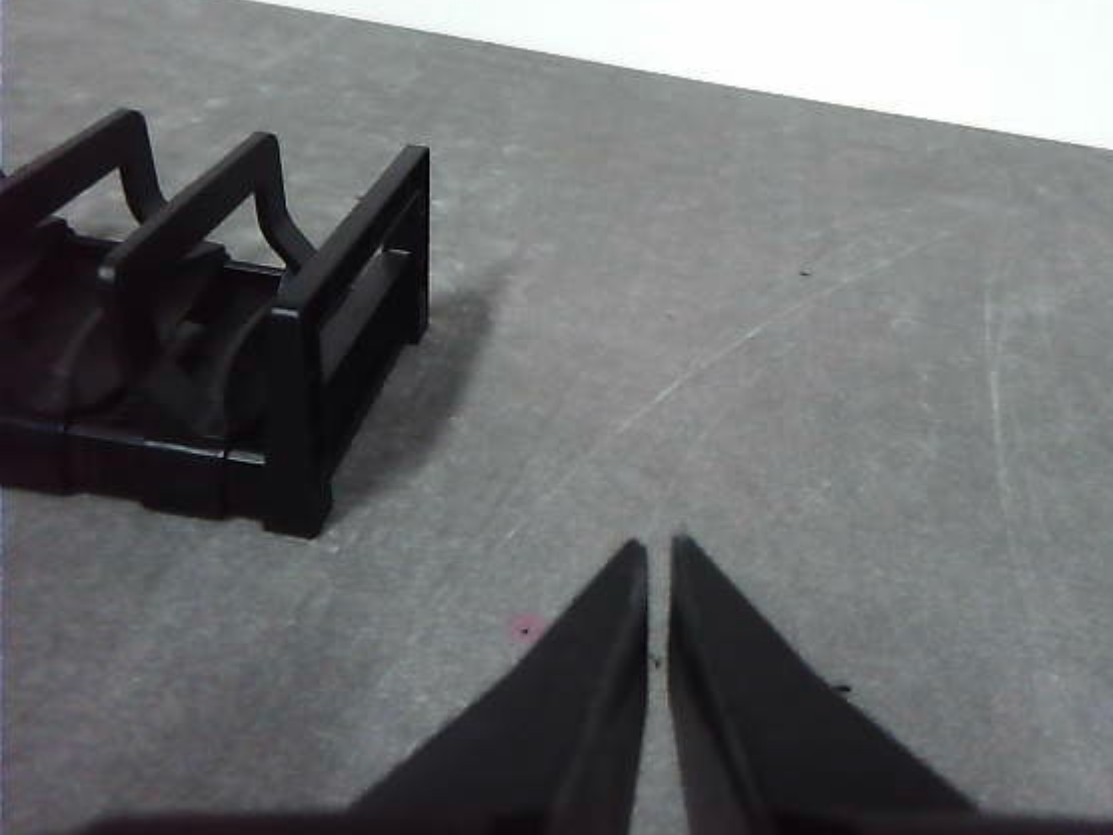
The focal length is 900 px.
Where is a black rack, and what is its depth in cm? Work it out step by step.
Location: (180, 376)
Endpoints: (181, 512), (225, 155)
Apparent span = √((225 − 181)² + (512 − 155)²) = 360 px
Real span ≈ 11.3 cm
Depth = focal length × real span ÷ apparent span = 900 × 11.3 ÷ 360 = 28.2 cm
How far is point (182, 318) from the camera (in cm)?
32.0
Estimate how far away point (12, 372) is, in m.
0.265
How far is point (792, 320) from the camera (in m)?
0.417
